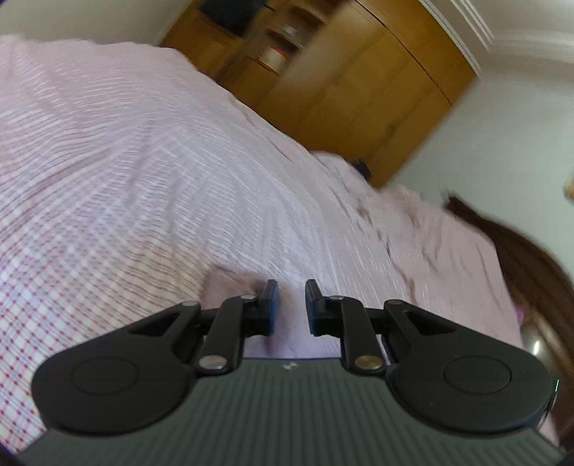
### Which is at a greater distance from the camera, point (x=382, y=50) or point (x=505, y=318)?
Point (x=382, y=50).

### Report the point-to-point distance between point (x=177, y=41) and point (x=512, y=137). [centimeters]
389 cm.

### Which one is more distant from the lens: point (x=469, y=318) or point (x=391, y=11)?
Point (x=391, y=11).

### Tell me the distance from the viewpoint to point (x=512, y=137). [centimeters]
181 cm.

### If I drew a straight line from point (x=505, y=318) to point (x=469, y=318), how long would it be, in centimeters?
46 cm.

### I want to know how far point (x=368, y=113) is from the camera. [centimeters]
273 cm.

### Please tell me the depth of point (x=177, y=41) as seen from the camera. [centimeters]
256 cm.

